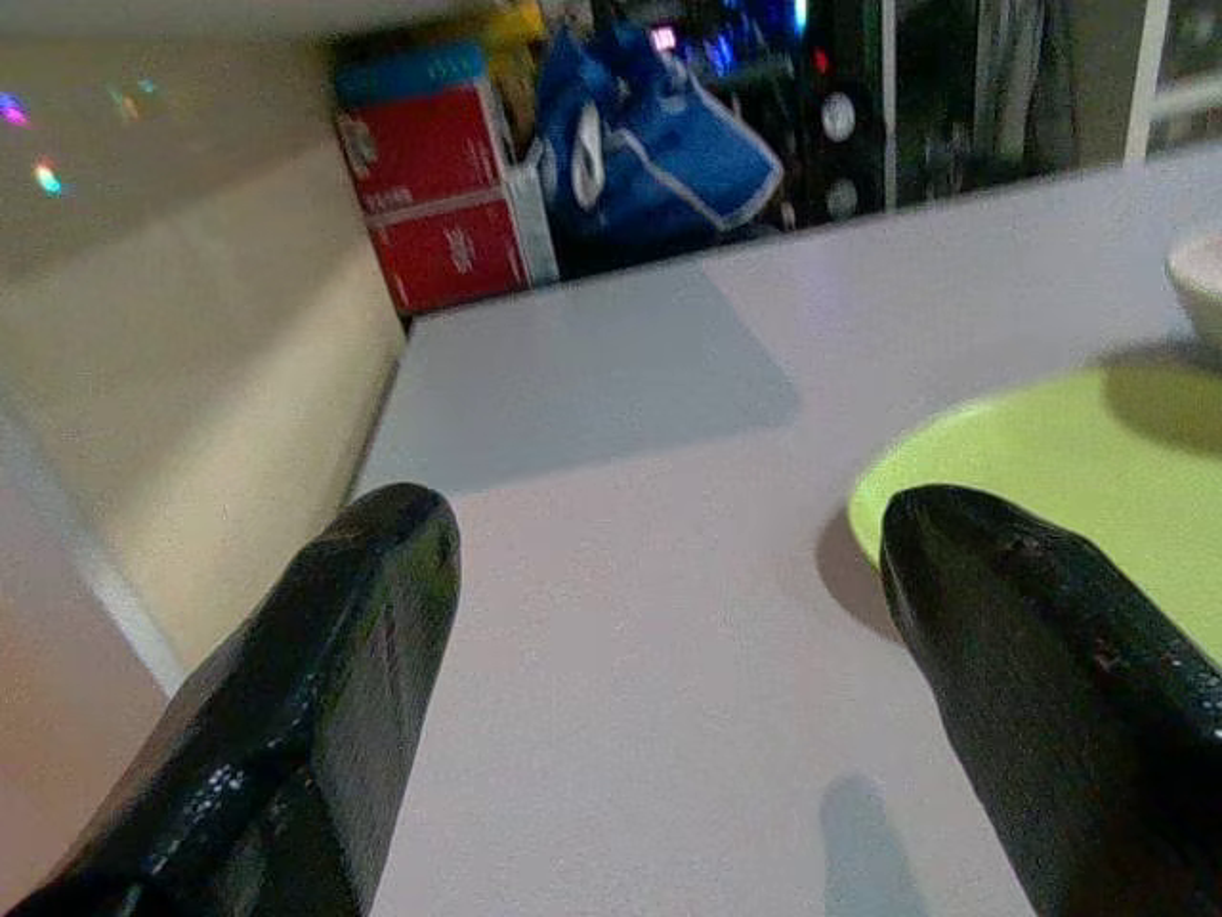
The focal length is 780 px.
Query: A vertical line starts at the photo's centre and slides sideways. To reach a side edge without ever crossing the plate at (1110,449), which way should it slide, right or left?
(1) right
(2) left
Result: 2
Query: Laying a cloth over one half of the frame, left or right, which half leaves the red box at (388,138) covered?
(1) left
(2) right
Result: 1
Query: In a selfie-style mirrored version of this photo, is the plate at (1110,449) on the left side?
(1) no
(2) yes
Result: 2
